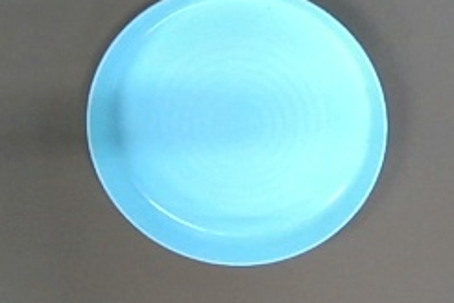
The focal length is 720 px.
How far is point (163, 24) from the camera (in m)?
0.428
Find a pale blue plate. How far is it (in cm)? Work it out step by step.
Location: (238, 126)
Edge pixels: (87, 124), (386, 124)
Size in the image = 386 - 87 = 299 px
True size ≈ 18.5 cm
Distance from the camera = focal length * true size / size in the image = 720 * 18.5 / 299 = 44.5 cm
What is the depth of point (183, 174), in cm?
46.6
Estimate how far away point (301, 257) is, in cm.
49.1
